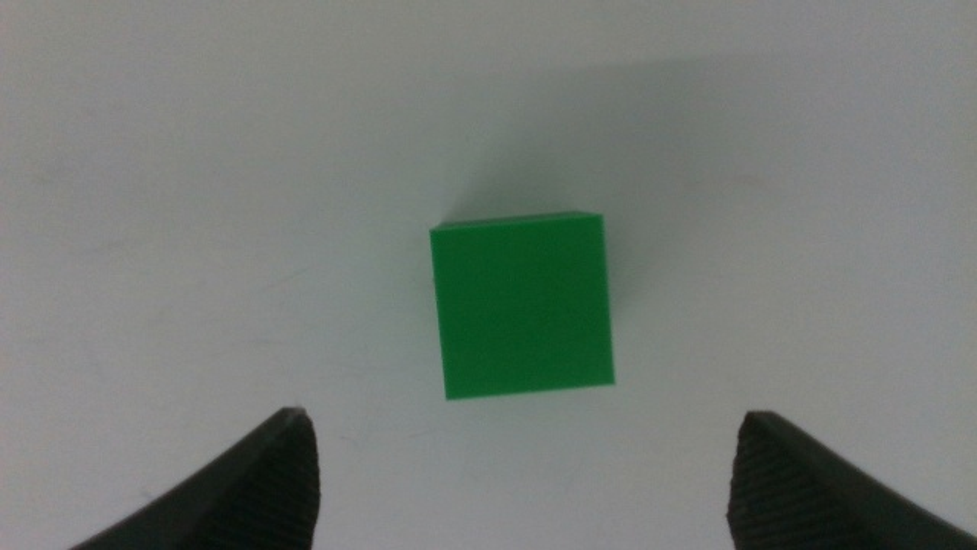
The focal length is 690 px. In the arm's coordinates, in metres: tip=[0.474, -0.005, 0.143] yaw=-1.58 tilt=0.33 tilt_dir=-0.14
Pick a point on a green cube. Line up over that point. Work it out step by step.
Green cube: pixel (522, 307)
Going straight down, the gripper lands at: (496, 385)
Error right in the image ~ 0.008 m
Error up in the image ~ 0.022 m
Image right, in the arm's axes = (cos(yaw), sin(yaw)) = (cos(-1.58), sin(-1.58)) = (-0.009, -1.000)
Image up, in the arm's axes = (-sin(yaw), cos(yaw)) = (1.000, -0.009)
Move = error right * image right + error up * image up = 0.008 * (-0.009, -1.000) + 0.022 * (1.000, -0.009) = (0.022, -0.008) m
Target = tip + move = (0.474, -0.005) + (0.022, -0.008) = (0.496, -0.013) m
Distance to move = sqrt(0.022**2 + (-0.008)**2) = 0.023 m
Lined up before moving (within 0.02 m)? 0.023 >= 0.02, so no
